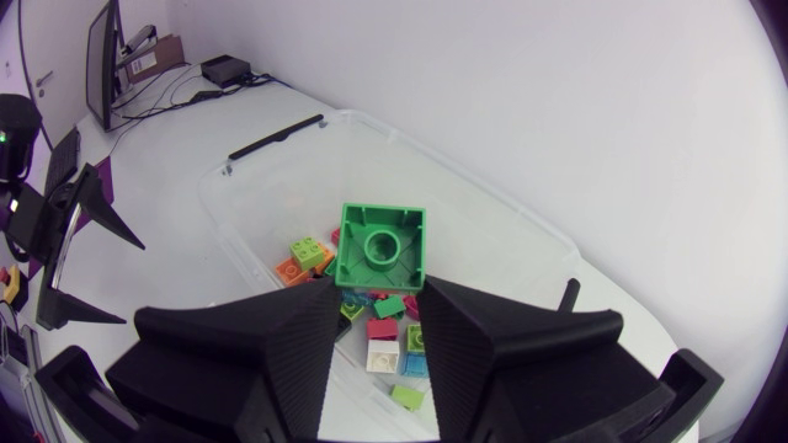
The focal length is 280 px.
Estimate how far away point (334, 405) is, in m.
0.239
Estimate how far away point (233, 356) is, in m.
0.036
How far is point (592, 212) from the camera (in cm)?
37.0
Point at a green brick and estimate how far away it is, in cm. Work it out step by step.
Pixel: (383, 246)
Edge pixels: (379, 289), (384, 206)
Size in the image = √((384 − 379)² + (289 − 206)²) = 83 px
Actual size ≈ 3.1 cm
Depth = focal length × actual size / size in the image = 280 × 3.1 / 83 = 10.5 cm
